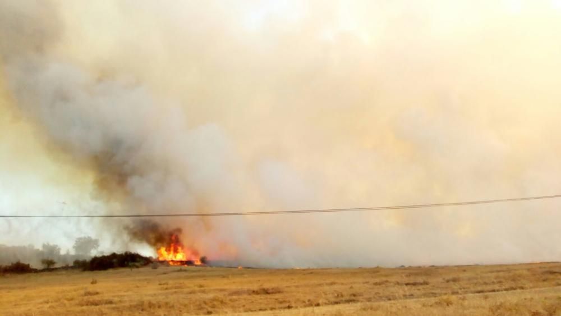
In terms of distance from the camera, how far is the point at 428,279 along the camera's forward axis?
5550 cm

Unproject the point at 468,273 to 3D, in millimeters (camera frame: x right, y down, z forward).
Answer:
(25935, 15972, 62312)

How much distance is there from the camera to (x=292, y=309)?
3472 centimetres

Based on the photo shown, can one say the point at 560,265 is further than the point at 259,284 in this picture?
Yes

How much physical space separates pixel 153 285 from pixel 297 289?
1959 centimetres

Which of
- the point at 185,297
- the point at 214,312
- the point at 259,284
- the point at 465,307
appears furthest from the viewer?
the point at 259,284

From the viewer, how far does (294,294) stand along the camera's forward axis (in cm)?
4369

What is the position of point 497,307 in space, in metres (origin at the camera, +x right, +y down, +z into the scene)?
(13.93, 9.59, 28.97)

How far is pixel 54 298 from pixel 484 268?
60824 millimetres

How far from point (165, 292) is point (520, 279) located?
40299 millimetres

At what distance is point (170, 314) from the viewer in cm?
3531

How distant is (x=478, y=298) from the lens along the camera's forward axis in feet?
118

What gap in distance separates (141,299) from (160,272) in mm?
38318

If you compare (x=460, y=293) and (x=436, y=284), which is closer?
(x=460, y=293)

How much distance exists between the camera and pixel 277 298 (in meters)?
41.4

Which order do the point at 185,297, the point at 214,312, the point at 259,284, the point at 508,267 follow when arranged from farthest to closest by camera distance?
the point at 508,267 → the point at 259,284 → the point at 185,297 → the point at 214,312

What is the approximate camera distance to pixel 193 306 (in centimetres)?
3816

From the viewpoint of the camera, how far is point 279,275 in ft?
230

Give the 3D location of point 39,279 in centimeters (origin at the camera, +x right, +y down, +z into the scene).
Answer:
(-4169, 2096, 7800)

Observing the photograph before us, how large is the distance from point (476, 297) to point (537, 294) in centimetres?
523

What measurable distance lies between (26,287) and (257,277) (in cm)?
3300

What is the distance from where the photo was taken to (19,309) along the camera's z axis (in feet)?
127
